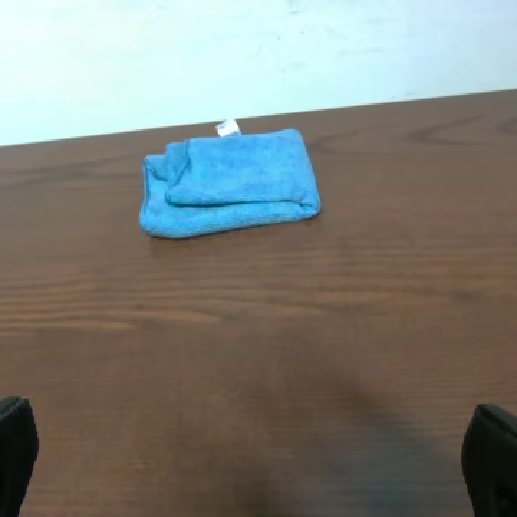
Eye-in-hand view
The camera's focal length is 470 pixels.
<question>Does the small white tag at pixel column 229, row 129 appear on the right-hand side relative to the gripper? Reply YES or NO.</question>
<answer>NO</answer>
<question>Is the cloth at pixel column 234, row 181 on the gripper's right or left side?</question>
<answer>left</answer>
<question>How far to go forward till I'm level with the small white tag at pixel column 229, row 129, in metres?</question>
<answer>0.432</answer>
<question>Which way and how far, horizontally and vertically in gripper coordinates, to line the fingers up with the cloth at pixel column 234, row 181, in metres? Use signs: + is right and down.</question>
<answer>(-0.011, 0.051)</answer>
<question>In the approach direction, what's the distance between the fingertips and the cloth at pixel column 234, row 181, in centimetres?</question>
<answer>33.8</answer>
